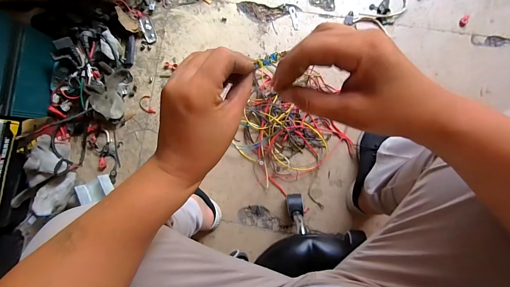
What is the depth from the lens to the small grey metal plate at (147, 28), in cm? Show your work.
Opposite edges: (142, 16), (153, 44)
True size across the view ≈ 8.5 cm
Apparent size = sqrt((153 - 142)^2 + (44 - 16)^2) = 30 px
Focal length ≈ 260 px
Depth = focal length * true size / apparent size = 260 * 8.5 / 30 = 73.7 cm
